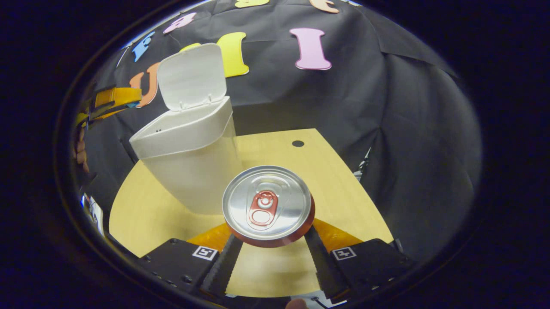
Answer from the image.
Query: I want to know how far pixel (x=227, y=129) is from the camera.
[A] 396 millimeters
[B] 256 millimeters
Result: [B] 256 millimeters
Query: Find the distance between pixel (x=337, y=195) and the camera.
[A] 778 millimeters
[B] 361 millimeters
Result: [B] 361 millimeters
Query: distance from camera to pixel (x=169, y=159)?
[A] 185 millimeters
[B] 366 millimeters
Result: [A] 185 millimeters
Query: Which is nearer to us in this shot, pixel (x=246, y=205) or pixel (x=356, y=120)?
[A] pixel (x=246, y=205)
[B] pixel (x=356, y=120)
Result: [A] pixel (x=246, y=205)
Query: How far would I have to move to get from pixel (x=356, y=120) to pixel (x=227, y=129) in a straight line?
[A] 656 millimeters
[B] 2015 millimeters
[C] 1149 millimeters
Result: [A] 656 millimeters
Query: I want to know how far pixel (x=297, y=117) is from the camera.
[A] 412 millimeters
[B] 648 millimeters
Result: [B] 648 millimeters
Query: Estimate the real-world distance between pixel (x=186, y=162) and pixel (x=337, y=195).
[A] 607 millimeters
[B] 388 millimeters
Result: [B] 388 millimeters
